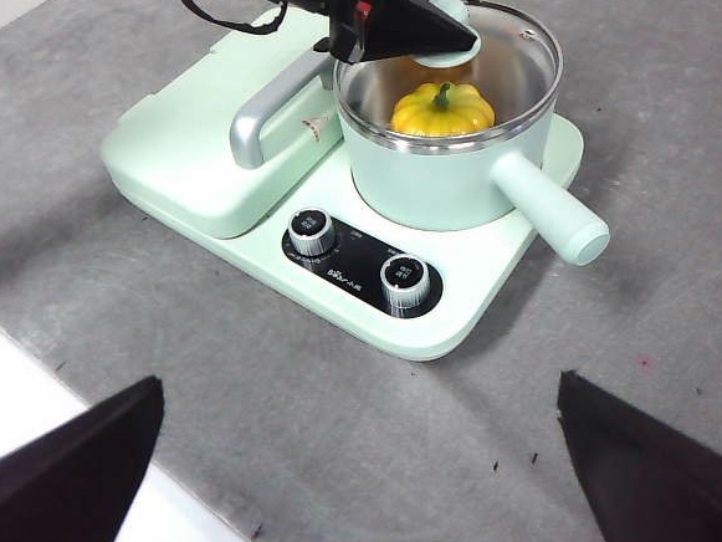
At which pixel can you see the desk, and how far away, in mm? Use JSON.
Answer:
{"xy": [262, 422], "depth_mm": 407}

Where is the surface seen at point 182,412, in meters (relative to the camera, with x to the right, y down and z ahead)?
(-0.133, 0.105, 0.419)

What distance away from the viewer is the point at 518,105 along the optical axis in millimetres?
400

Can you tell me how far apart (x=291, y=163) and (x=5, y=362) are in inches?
11.25

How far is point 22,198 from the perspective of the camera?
575 millimetres

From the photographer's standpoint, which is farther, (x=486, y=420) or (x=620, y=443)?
(x=486, y=420)

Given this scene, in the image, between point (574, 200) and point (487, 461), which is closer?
point (574, 200)

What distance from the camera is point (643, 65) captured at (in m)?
0.578

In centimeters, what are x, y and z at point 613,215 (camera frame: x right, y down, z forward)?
(21.3, -4.7, 47.5)

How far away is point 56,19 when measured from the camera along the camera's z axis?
0.784 metres

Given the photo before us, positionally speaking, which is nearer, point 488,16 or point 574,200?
point 574,200

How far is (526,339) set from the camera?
420 mm

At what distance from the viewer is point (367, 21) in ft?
1.119

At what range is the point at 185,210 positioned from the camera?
1.408 ft

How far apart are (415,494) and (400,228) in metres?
0.186

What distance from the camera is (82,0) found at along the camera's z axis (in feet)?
2.649

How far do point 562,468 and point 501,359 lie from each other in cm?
8.2

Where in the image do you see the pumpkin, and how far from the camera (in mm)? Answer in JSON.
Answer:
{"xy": [443, 111], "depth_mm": 419}

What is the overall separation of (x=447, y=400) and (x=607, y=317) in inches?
5.41
